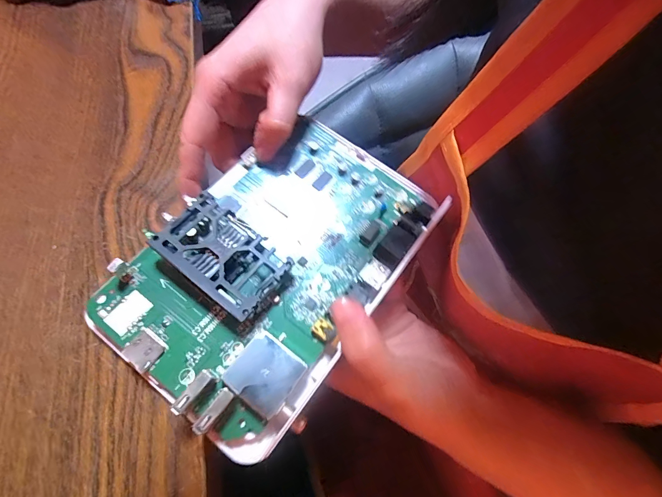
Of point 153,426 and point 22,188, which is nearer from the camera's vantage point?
point 153,426

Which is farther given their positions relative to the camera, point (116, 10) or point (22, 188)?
point (116, 10)

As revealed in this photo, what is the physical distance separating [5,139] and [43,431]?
18.8cm

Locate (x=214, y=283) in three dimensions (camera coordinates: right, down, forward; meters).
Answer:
(-0.056, 0.017, 0.166)

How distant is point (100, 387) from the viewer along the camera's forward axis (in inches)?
6.65

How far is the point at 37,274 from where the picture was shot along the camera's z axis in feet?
0.624

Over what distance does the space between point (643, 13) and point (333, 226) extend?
15.1 cm

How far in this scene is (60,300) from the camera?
7.31 inches

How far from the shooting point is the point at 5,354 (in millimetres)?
171

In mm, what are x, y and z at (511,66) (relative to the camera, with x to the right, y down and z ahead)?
(78, -79, 151)

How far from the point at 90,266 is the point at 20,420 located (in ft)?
0.256

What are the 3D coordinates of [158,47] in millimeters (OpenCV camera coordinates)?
(-139, -162, 282)

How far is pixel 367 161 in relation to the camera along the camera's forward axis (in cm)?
23.1

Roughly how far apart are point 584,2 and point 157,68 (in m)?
0.272

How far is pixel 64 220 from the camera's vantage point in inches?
8.11

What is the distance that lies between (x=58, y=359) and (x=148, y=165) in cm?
12.4

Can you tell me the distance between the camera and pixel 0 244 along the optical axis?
7.70 inches

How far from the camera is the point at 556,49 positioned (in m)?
0.138

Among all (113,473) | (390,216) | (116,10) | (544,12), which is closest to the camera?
(544,12)

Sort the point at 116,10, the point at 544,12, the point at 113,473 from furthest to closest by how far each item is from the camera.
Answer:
the point at 116,10 → the point at 113,473 → the point at 544,12

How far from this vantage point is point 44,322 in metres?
0.180

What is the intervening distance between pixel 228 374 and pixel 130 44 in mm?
277

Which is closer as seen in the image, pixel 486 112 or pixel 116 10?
pixel 486 112
